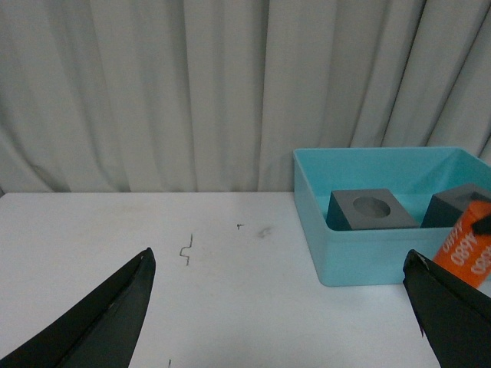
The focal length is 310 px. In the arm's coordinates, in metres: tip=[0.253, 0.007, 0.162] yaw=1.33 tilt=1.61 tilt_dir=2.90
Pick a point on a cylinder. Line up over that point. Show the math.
Cylinder: pixel (464, 253)
Going straight down, the gripper lands: below the picture
Offset right in the picture ≈ 0.199 m
Offset up in the picture ≈ 0.143 m
Picture right, in the arm's axes = (cos(yaw), sin(yaw)) = (cos(1.33), sin(1.33)) = (0.238, 0.971)
Picture up, in the arm's axes = (-sin(yaw), cos(yaw)) = (-0.971, 0.238)
Move = offset right × picture right + offset up × picture up = 0.199 × (0.238, 0.971) + 0.143 × (-0.971, 0.238) = (-0.091, 0.227) m
New position = tip + move = (0.253, 0.007) + (-0.091, 0.227) = (0.162, 0.234) m
Distance to move = √((-0.091)² + 0.227²) = 0.245 m
Lined up to begin with (within 0.02 m)? 0.245 ≥ 0.02, so no
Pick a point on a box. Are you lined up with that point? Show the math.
Box: pixel (360, 261)
Going straight down, the gripper lands: below the picture
Offset right in the picture ≈ 0.141 m
Offset up in the picture ≈ 0.216 m
Picture right, in the arm's axes = (cos(yaw), sin(yaw)) = (cos(1.33), sin(1.33)) = (0.238, 0.971)
Picture up, in the arm's axes = (-sin(yaw), cos(yaw)) = (-0.971, 0.238)
Move = offset right × picture right + offset up × picture up = 0.141 × (0.238, 0.971) + 0.216 × (-0.971, 0.238) = (-0.176, 0.188) m
New position = tip + move = (0.253, 0.007) + (-0.176, 0.188) = (0.077, 0.195) m
Distance to move = √((-0.176)² + 0.188²) = 0.258 m
Lined up (within 0.02 m)? 0.258 ≥ 0.02, so no
